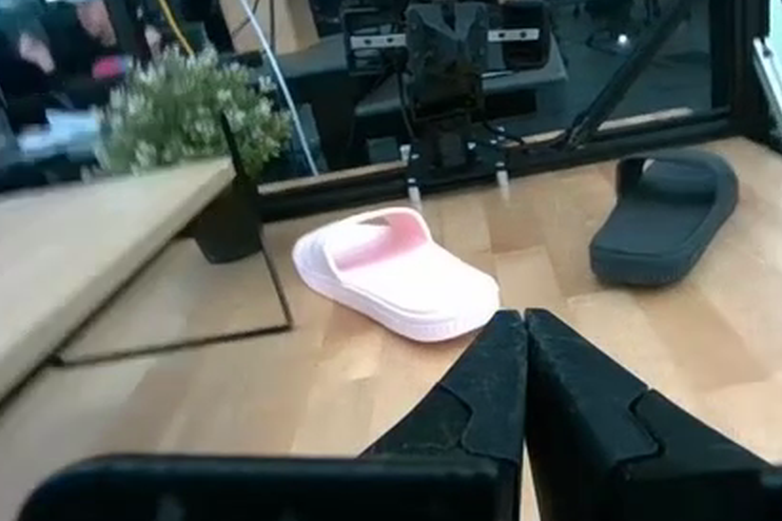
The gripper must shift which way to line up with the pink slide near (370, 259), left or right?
left
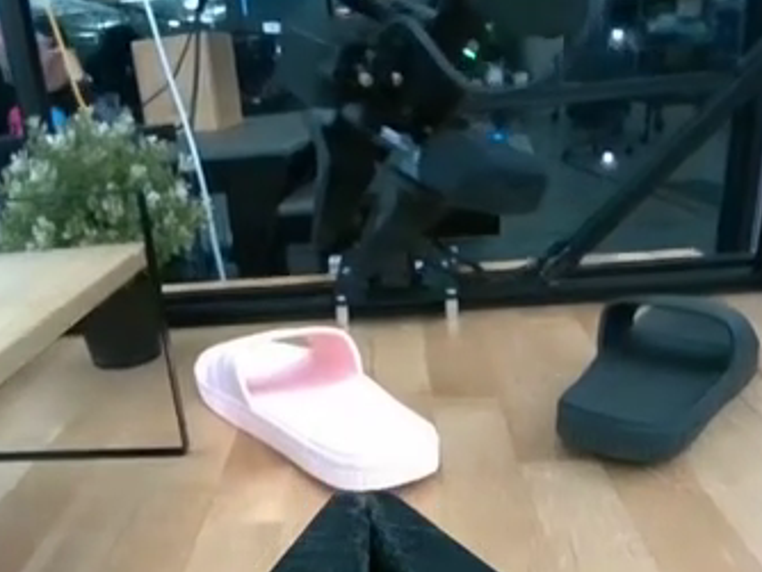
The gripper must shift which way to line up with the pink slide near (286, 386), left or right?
left
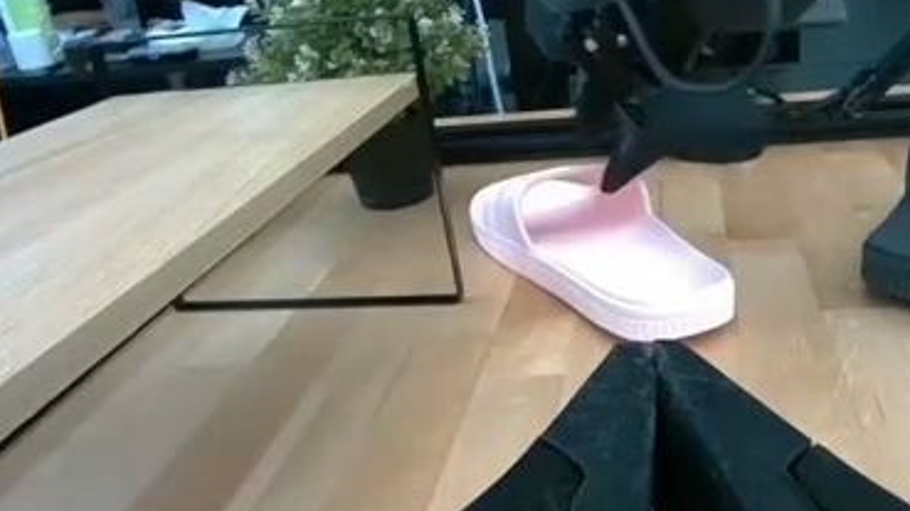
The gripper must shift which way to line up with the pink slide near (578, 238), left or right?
left
